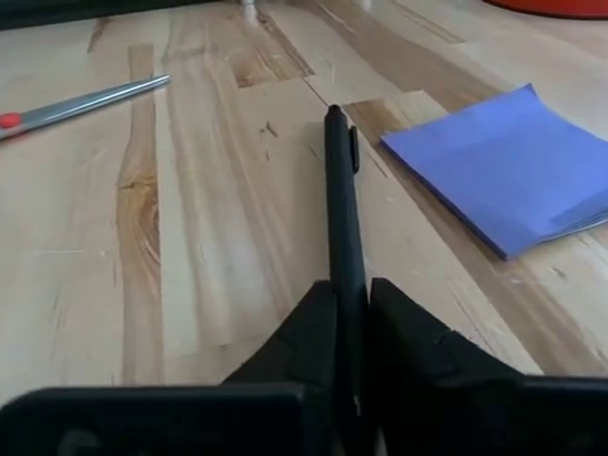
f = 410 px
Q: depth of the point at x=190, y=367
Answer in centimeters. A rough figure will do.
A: Roughly 11 cm from the viewpoint.
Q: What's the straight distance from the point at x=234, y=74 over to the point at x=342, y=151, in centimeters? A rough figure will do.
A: Roughly 12 cm.
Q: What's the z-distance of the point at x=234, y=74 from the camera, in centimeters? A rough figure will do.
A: It's about 23 cm away.
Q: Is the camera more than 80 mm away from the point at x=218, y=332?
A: Yes
